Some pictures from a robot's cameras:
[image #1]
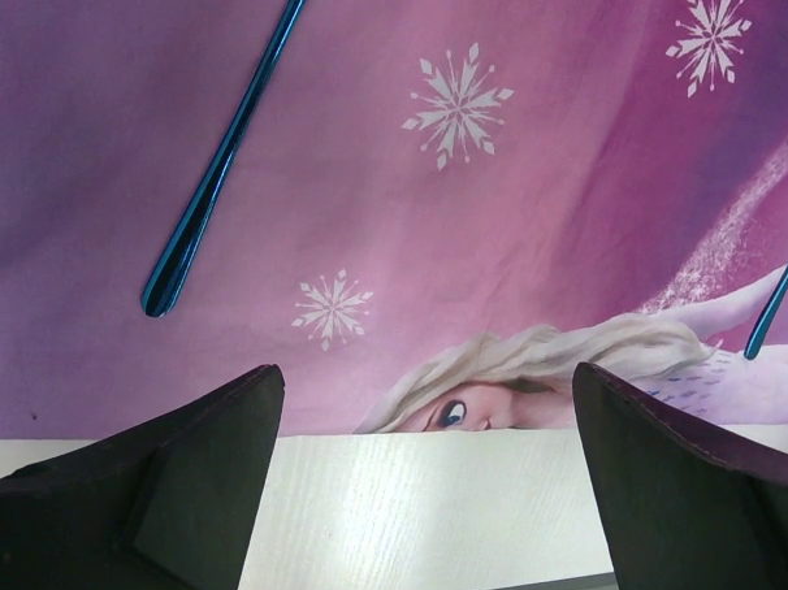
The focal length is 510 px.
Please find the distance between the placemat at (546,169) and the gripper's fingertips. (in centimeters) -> 11.4 centimetres
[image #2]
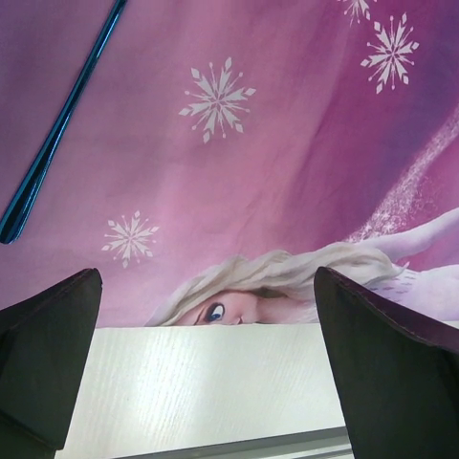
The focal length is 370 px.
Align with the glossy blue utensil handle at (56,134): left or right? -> left
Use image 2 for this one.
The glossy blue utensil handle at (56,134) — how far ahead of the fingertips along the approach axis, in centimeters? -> 7.6 centimetres
